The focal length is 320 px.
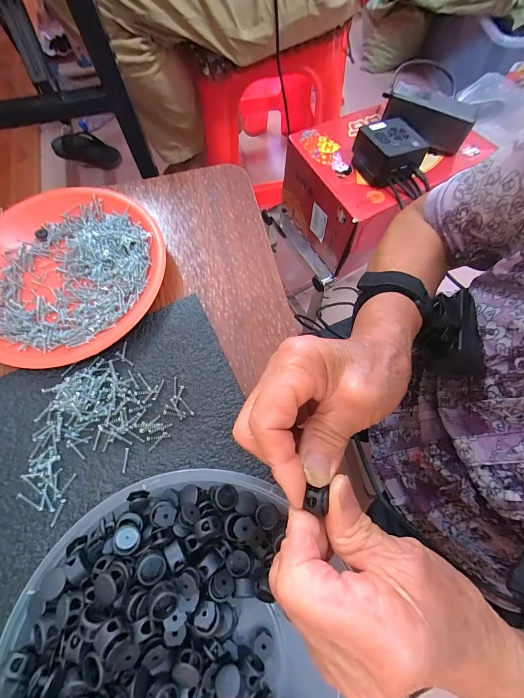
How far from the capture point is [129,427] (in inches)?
10.41

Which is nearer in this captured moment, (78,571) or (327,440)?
(327,440)

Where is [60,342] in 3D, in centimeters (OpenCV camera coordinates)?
(-18.5, -0.6, 29.0)

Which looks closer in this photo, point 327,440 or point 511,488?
point 327,440

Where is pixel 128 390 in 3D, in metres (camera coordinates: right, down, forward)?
(-0.117, 0.036, 0.276)

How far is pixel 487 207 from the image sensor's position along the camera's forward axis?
0.231 meters

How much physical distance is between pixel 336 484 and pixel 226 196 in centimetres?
34.0

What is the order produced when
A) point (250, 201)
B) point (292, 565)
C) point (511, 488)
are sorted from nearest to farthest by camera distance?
point (292, 565) < point (511, 488) < point (250, 201)

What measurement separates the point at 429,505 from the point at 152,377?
29.1 centimetres

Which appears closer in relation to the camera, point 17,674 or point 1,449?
point 17,674

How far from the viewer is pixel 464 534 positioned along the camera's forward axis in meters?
0.290

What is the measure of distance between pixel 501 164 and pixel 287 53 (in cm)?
55.7

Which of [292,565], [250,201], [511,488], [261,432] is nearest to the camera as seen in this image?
[292,565]

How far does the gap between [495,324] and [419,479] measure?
16.8 cm

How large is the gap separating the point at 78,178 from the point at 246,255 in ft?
3.529

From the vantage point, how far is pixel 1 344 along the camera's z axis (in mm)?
282

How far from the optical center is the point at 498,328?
0.234m

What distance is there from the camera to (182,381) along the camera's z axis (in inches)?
11.05

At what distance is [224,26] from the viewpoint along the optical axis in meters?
0.498

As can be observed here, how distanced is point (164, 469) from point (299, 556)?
0.154 m

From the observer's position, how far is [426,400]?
299 millimetres

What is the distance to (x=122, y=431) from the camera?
0.263 meters

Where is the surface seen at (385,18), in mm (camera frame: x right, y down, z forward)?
(422, -1131, 1078)
